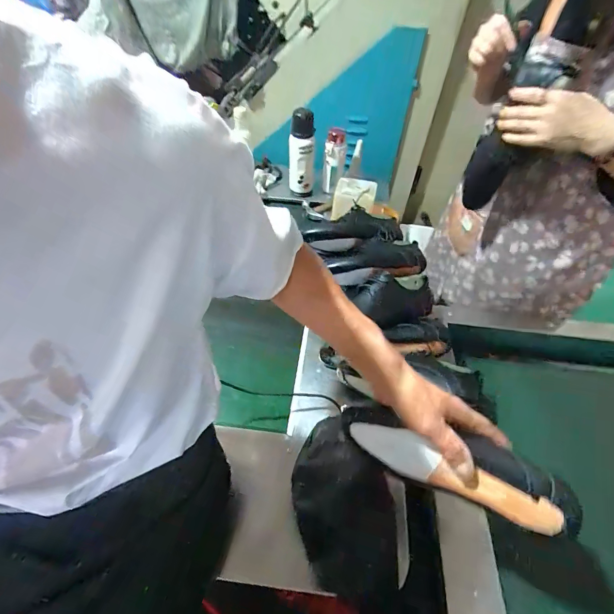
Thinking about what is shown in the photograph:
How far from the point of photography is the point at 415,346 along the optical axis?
2.266 feet

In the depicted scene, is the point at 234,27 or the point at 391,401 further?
the point at 234,27

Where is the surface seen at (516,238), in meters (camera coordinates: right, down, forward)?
(0.445, -0.145, 0.727)

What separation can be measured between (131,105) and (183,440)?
32.0cm

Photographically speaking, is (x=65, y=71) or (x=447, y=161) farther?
(x=447, y=161)

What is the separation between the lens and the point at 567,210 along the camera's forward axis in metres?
0.663

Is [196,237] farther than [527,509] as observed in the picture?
No

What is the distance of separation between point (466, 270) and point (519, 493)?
0.603 metres

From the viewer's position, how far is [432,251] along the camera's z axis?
1.003 m

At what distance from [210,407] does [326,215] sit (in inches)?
32.37

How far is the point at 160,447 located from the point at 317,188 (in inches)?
38.35

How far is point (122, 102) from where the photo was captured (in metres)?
0.159

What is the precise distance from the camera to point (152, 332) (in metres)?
0.254

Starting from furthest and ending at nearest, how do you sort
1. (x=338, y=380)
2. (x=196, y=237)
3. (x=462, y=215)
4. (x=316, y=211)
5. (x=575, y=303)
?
(x=316, y=211), (x=462, y=215), (x=575, y=303), (x=338, y=380), (x=196, y=237)

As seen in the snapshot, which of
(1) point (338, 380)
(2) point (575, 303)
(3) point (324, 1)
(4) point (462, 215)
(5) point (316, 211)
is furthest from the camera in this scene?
(3) point (324, 1)

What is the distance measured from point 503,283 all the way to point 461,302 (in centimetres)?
12.9

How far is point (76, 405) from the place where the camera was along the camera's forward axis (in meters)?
0.249

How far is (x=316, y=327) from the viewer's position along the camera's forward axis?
445mm

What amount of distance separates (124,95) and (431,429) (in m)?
0.390

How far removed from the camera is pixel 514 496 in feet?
1.203

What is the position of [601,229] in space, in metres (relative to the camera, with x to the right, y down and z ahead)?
(0.600, -0.159, 0.699)

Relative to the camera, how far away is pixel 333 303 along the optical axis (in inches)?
16.39

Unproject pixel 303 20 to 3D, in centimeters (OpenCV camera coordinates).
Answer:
(-1.2, -93.3, 111.6)
